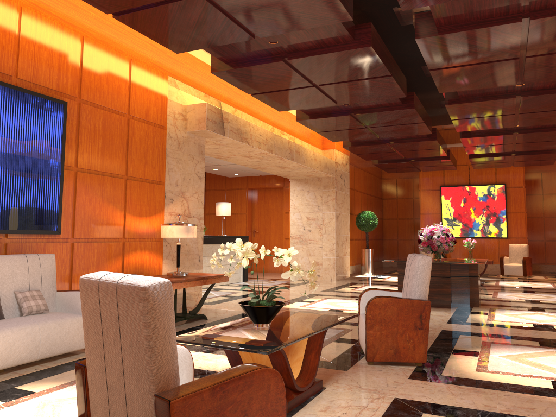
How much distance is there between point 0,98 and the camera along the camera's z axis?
15.1ft

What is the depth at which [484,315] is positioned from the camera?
7010 millimetres

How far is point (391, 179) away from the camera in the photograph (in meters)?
19.1

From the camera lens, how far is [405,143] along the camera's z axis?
1098 cm

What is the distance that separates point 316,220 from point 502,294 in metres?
4.90

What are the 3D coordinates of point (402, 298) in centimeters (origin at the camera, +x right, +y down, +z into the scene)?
(110, 96, 423)

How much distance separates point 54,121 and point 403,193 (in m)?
15.6

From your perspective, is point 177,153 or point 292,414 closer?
point 292,414

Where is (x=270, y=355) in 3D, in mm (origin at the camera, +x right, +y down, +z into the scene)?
(-51, 1073, 3109)

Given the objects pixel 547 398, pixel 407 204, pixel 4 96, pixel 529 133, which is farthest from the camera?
pixel 407 204

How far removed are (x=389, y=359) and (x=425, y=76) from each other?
638 cm

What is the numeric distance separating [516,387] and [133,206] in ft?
15.4

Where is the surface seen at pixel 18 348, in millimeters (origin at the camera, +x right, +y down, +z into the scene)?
(-2106, 1296, 3908)

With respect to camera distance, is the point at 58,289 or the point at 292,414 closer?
the point at 292,414

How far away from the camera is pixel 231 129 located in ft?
26.2

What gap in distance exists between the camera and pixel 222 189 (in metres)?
15.9

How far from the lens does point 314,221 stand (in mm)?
12973

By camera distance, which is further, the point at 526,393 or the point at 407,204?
the point at 407,204

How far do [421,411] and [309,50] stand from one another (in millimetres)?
4136

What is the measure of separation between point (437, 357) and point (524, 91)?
4.78m

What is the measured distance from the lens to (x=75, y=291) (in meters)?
4.69

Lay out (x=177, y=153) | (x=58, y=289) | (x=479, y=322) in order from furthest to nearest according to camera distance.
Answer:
1. (x=177, y=153)
2. (x=479, y=322)
3. (x=58, y=289)

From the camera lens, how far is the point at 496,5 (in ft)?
15.4
